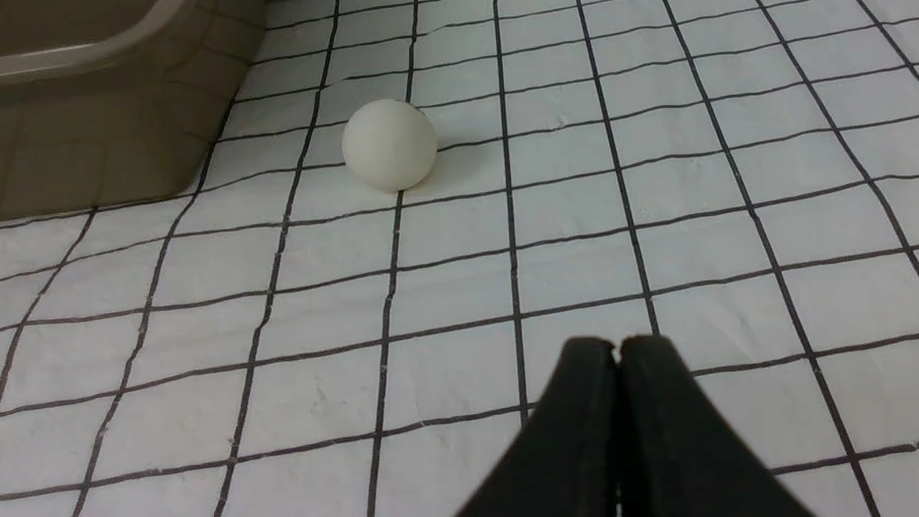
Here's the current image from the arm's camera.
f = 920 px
Prompt: Suppose a robot must pull the box near (67, 119), not push it, so it lines up with the image centre. Which side of the box near (67, 119) should the gripper hold, right or left?
a) left b) right
Response: b

Prompt: Hit the box near (67, 119) from its left side, as seen in the image: would it move toward the picture's middle?
a) no b) yes
Response: b

